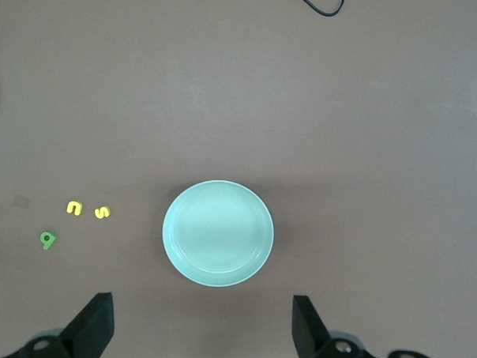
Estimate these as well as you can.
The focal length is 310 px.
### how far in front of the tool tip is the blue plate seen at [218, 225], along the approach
39.8 centimetres ahead.

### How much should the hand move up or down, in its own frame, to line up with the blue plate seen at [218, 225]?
Shift 5.1 centimetres down.

